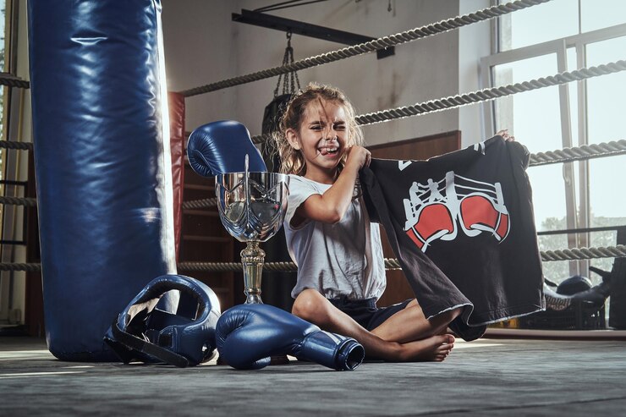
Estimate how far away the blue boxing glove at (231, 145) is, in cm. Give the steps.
Endpoints: (186, 154), (261, 154)
True size ≈ 15.5 cm
Size in the image = 261 - 186 = 75 px
Focal length ≈ 790 px
Distance from the camera = focal length · true size / size in the image = 790 · 15.5 / 75 = 163.3 cm
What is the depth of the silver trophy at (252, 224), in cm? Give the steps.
Endpoints: (247, 154), (247, 303)
True size ≈ 28.4 cm
Size in the image = 303 - 154 = 149 px
Distance from the camera = focal length · true size / size in the image = 790 · 28.4 / 149 = 150.6 cm
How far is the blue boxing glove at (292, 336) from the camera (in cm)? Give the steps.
Endpoints: (216, 345), (362, 346)
True size ≈ 24.1 cm
Size in the image = √((362 - 216)² + (346 - 345)²) = 146 px
Distance from the camera = focal length · true size / size in the image = 790 · 24.1 / 146 = 130.4 cm
